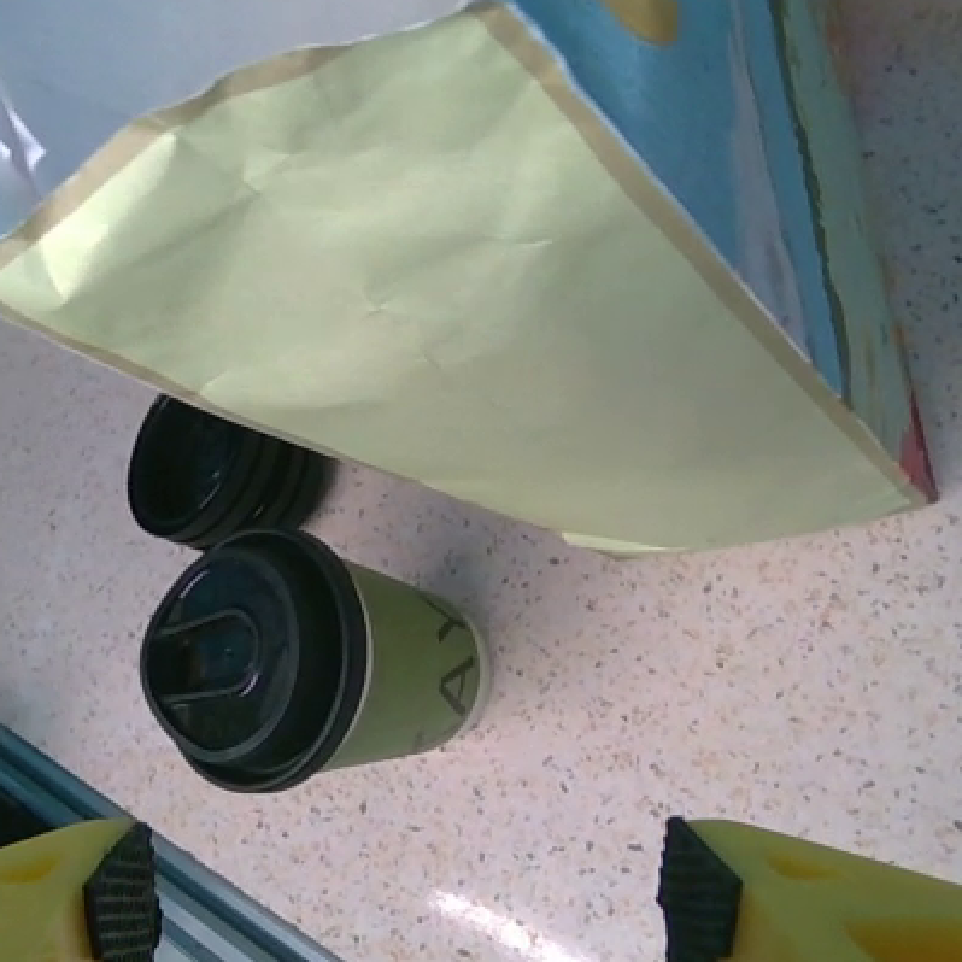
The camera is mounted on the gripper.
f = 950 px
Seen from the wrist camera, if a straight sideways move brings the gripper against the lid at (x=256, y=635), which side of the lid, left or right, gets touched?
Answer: right
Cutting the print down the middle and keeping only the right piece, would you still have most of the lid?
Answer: no
